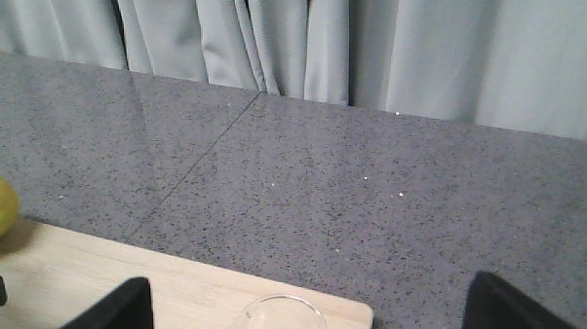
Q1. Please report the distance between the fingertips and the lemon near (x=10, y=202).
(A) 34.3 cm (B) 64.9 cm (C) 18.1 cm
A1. (A)

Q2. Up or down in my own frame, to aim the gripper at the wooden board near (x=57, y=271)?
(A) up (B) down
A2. (B)

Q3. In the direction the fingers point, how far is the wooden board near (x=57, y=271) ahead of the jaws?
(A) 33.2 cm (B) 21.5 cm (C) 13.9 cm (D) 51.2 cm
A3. (B)

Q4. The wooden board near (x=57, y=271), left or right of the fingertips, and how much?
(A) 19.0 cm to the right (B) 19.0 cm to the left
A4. (B)

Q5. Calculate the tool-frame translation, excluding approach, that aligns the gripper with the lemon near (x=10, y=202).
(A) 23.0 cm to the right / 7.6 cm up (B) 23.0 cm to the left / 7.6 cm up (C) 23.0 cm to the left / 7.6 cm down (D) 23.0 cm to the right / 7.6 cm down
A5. (C)

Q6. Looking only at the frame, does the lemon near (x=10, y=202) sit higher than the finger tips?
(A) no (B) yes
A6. (B)

